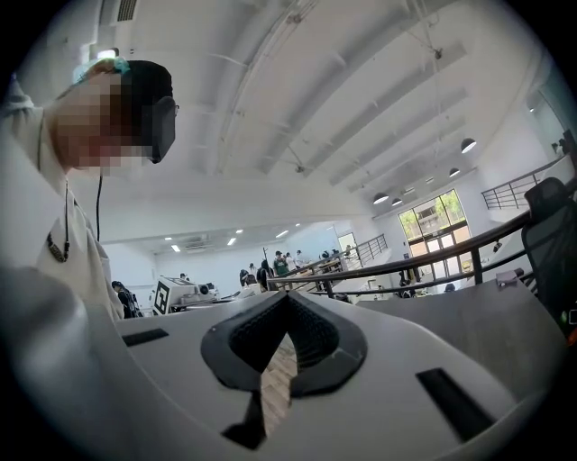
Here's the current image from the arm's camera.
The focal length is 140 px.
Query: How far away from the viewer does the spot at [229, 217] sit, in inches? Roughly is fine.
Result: 104 inches
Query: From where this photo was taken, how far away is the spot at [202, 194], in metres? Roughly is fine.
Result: 2.44 metres
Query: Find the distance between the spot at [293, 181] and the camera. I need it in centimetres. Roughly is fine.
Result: 400 centimetres
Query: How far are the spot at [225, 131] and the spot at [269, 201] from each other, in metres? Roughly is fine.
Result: 1.83 metres
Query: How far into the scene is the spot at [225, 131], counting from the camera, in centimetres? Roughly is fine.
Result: 180 centimetres
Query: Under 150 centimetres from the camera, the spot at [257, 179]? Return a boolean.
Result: false
